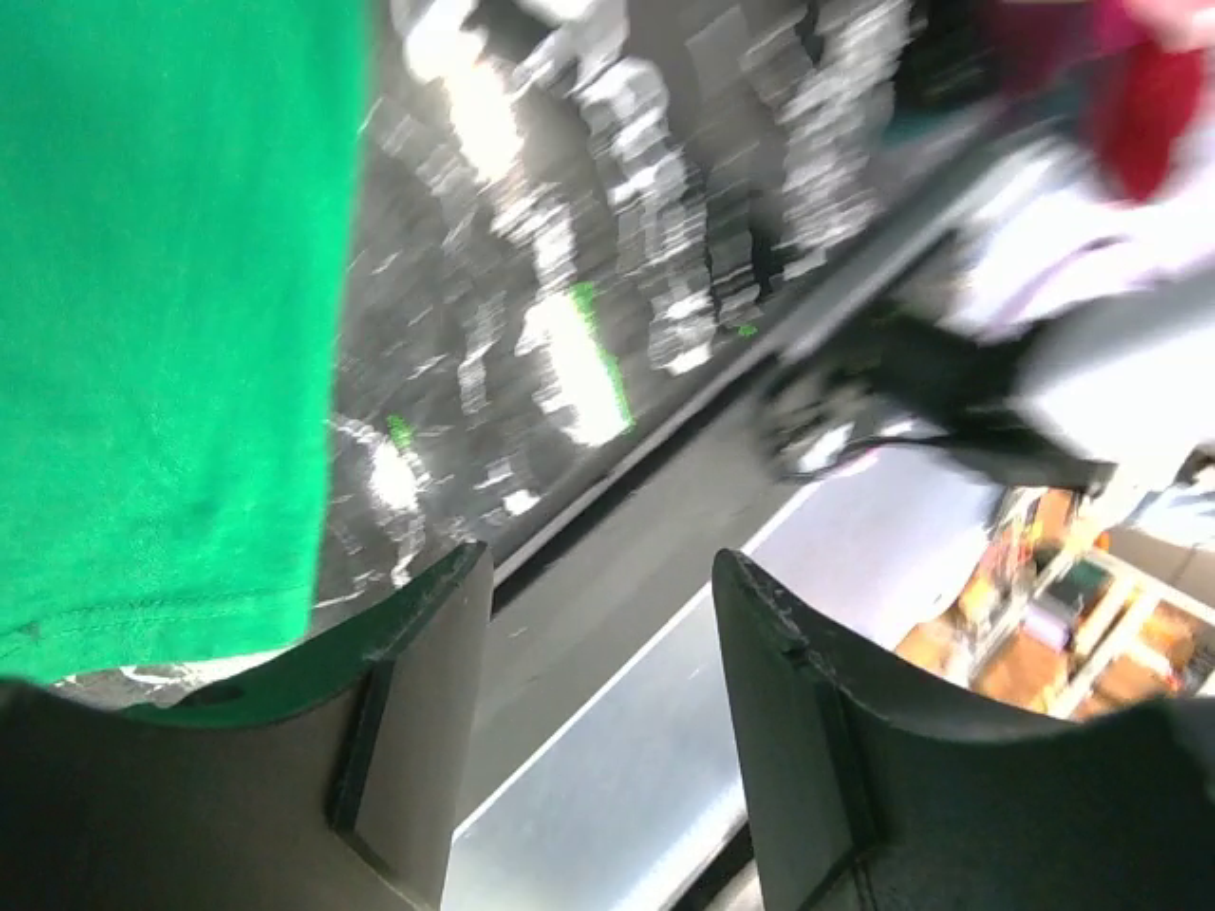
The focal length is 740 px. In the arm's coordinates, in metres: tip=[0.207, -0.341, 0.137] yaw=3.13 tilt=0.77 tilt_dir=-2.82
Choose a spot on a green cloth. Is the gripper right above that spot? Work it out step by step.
Green cloth: pixel (179, 133)
Where the gripper would land: (332, 345)
Gap right in the picture ≈ -0.026 m
Gap up in the picture ≈ 0.065 m
Picture right, in the arm's axes = (cos(yaw), sin(yaw)) = (cos(3.13), sin(3.13)) = (-1.000, 0.012)
Picture up, in the arm's axes = (-sin(yaw), cos(yaw)) = (-0.012, -1.000)
Move = gap right × picture right + gap up × picture up = -0.026 × (-1.000, 0.012) + 0.065 × (-0.012, -1.000) = (0.025, -0.065) m
Goal = tip + move = (0.207, -0.341) + (0.025, -0.065) = (0.232, -0.406) m
Distance to move = √(0.025² + (-0.065)²) = 0.070 m
Lined up (within 0.02 m)? 0.070 ≥ 0.02, so no
